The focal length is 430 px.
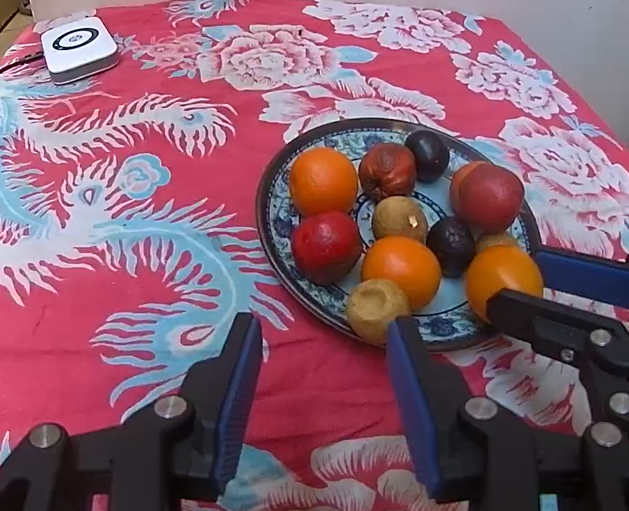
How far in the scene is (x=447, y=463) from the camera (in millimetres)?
70

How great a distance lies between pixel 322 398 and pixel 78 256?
0.133m

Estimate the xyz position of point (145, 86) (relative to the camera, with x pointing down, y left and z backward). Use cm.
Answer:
(-11.8, 12.1, -26.9)

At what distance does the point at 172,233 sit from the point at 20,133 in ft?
0.473

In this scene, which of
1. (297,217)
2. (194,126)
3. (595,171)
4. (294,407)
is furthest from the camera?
(595,171)

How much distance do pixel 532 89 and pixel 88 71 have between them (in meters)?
0.392

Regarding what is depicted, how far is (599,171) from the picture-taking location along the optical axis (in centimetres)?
27.6

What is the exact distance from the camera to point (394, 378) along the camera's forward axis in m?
0.111

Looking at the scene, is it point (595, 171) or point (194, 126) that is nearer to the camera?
point (194, 126)

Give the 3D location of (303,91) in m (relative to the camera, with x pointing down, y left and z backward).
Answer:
(-0.116, 0.008, -0.286)

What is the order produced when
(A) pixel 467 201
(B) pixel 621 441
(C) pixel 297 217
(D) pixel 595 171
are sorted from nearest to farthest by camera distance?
(B) pixel 621 441 → (A) pixel 467 201 → (C) pixel 297 217 → (D) pixel 595 171

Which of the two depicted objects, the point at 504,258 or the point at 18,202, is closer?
the point at 504,258

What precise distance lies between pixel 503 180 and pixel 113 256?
187 millimetres

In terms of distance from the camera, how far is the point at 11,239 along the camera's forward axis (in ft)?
0.607

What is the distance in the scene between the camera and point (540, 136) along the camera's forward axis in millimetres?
295

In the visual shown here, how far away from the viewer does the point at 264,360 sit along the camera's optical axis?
0.170 m

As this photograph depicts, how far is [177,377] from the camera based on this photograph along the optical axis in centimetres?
16.1

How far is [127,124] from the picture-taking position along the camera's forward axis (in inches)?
9.43

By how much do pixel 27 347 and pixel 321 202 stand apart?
0.496 ft

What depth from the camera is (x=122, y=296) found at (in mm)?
178

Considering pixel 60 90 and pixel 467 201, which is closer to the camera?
pixel 467 201

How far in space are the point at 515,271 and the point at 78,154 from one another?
24.6cm

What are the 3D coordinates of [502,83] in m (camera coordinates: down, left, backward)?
(-0.155, -0.173, -0.340)
